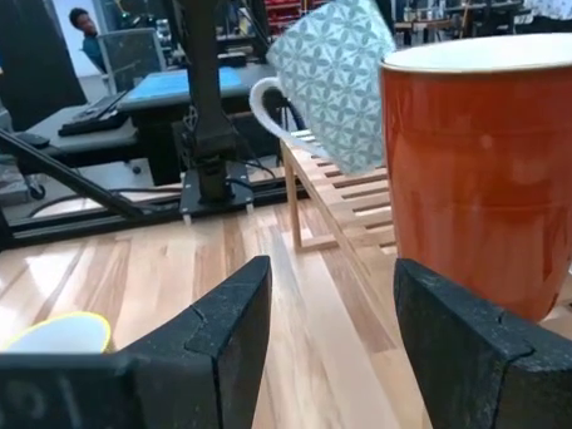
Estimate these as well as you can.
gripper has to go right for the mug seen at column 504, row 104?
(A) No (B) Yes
B
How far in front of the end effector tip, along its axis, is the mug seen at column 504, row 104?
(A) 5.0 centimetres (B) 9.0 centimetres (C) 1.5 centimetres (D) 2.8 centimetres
A
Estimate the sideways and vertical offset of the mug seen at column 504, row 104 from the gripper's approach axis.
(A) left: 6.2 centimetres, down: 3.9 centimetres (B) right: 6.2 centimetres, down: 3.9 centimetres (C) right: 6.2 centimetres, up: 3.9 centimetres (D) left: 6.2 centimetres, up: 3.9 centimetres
C
